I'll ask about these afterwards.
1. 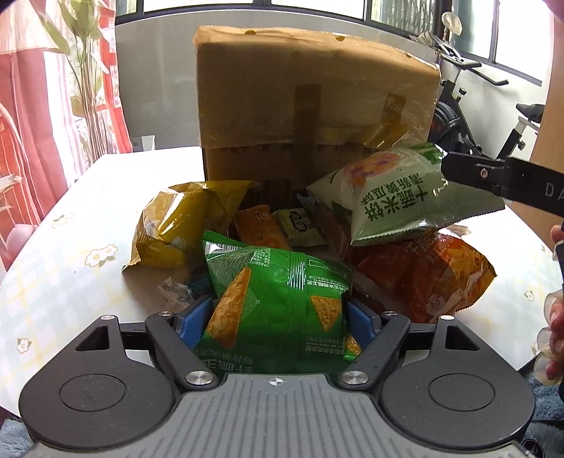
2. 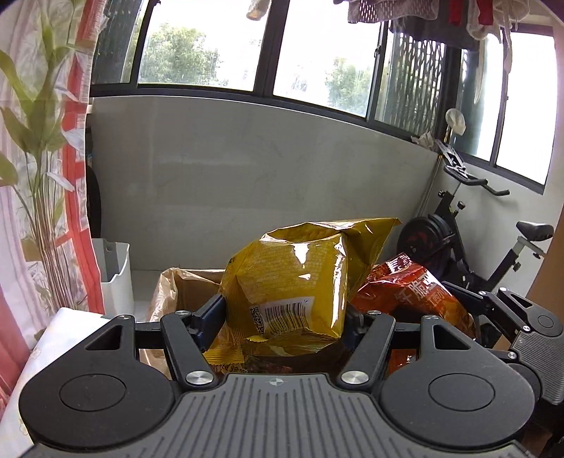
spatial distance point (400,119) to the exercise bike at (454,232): 94.6 centimetres
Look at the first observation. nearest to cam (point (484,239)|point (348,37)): point (348,37)
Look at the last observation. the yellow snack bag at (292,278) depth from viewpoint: 11.6 centimetres
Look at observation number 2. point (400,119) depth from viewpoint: 169.2 centimetres
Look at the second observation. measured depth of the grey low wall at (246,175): 138.5 centimetres
